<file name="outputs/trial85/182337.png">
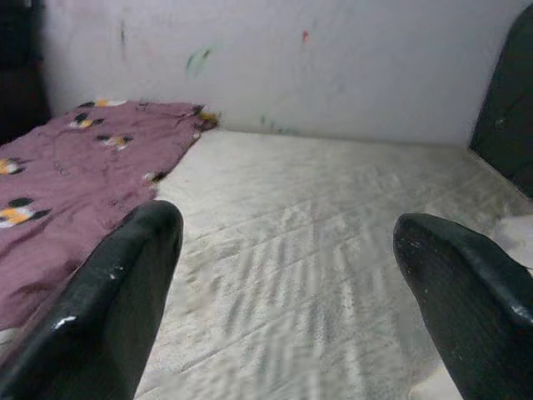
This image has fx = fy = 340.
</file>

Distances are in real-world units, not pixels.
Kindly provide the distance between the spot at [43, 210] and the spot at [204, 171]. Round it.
45cm
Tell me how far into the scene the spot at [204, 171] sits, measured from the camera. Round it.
109cm
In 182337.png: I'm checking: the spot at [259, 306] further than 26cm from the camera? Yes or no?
Yes
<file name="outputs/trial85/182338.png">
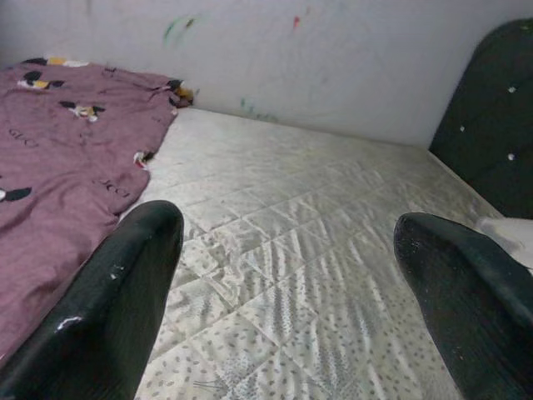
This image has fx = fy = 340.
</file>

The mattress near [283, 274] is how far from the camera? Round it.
65cm
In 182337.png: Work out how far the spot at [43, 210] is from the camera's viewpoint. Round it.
82cm
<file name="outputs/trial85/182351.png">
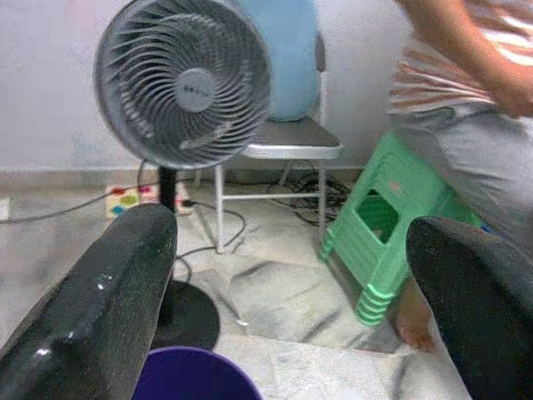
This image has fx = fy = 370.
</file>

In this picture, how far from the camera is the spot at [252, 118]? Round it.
61cm
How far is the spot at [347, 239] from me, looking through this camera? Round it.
115cm
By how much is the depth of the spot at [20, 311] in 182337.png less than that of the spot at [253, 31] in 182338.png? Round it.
69cm
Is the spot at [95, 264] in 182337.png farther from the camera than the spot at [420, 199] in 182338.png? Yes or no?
No
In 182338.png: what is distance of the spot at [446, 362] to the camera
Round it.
8cm
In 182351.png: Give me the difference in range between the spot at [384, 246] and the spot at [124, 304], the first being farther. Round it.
95cm
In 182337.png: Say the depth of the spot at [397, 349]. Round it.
54cm
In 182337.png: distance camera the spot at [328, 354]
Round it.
53cm
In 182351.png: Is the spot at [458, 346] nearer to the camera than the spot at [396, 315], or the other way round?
The spot at [458, 346]
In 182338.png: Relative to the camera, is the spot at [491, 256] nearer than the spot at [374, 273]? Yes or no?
Yes
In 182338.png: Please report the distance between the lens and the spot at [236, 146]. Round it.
112cm
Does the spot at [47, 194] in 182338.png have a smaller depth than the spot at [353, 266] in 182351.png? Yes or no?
Yes
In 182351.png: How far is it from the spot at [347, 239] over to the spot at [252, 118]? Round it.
66cm
